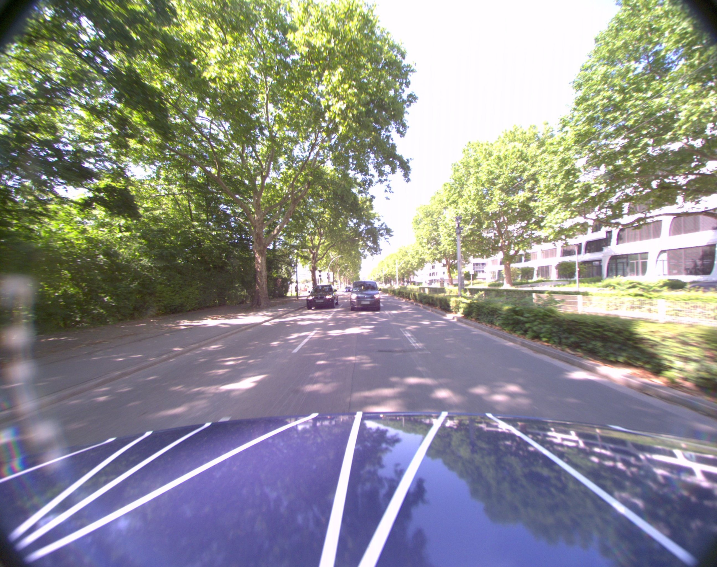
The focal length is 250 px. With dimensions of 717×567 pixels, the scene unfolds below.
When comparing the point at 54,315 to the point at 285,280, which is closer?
the point at 54,315

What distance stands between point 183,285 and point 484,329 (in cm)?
1586

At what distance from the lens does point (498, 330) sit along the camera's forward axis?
7.88 metres

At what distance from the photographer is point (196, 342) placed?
7875mm

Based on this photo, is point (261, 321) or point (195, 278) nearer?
point (261, 321)

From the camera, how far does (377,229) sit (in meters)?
38.6

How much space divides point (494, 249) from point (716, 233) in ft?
71.4

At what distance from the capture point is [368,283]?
658 inches

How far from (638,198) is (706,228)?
43.4 feet

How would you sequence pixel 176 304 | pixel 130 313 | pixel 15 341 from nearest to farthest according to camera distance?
pixel 15 341, pixel 130 313, pixel 176 304

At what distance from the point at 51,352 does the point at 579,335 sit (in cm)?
1315

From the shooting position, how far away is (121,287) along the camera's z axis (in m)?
10.9

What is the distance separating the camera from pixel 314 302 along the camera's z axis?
17054 mm

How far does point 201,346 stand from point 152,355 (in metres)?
1.19

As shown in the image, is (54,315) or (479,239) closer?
(54,315)

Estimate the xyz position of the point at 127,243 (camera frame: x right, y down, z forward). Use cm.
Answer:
(-1082, -198, 1174)

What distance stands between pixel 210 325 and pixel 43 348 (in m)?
4.57

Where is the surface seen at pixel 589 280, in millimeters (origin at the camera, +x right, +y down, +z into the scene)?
(34768, -971, 38178)

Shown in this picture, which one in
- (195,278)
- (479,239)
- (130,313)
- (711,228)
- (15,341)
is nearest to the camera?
(15,341)

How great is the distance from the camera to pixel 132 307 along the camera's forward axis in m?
11.9

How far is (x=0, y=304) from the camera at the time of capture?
7357 mm

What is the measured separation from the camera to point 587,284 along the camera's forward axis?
3279 centimetres

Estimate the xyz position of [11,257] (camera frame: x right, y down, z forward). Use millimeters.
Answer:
(-10141, -830, 7322)
